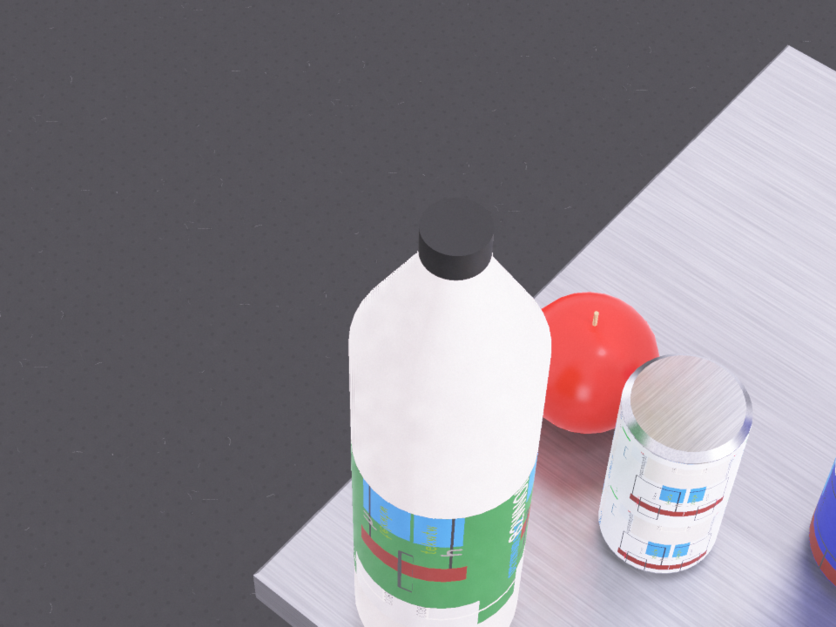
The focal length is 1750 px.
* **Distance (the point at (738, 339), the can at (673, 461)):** 20.9 centimetres
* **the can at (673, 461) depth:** 86.1 centimetres
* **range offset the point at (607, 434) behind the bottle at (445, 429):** 27.3 centimetres
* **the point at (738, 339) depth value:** 105.1 centimetres
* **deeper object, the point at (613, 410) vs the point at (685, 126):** the point at (685, 126)
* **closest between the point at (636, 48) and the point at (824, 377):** the point at (824, 377)
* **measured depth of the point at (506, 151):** 231.8 centimetres
